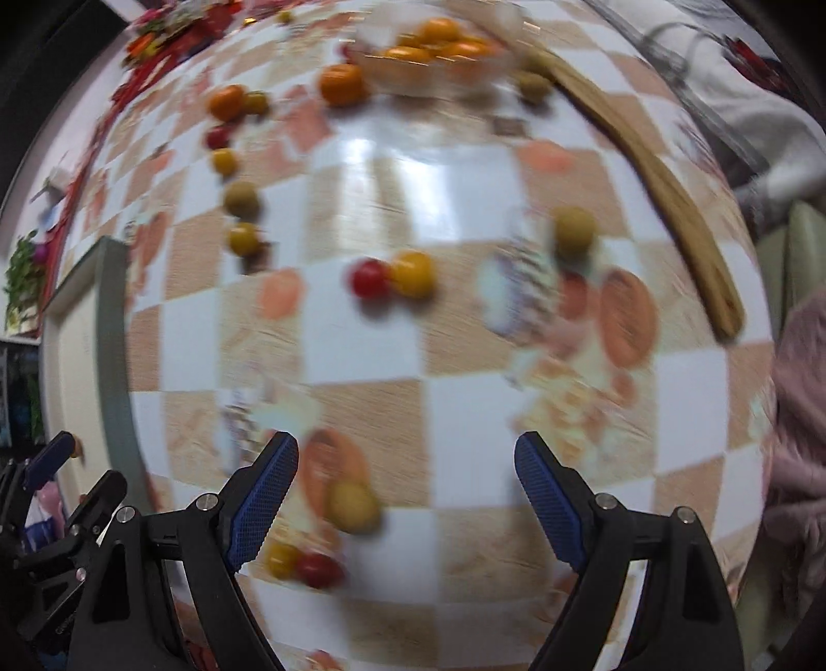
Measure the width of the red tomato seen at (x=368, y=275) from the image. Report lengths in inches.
0.7 in.

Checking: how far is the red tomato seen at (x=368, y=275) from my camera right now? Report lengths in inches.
5.6 in.

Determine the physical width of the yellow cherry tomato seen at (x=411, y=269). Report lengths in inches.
0.8 in.

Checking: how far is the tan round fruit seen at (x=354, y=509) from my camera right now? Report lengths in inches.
5.1 in.

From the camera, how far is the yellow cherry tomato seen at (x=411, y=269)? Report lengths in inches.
5.4 in.

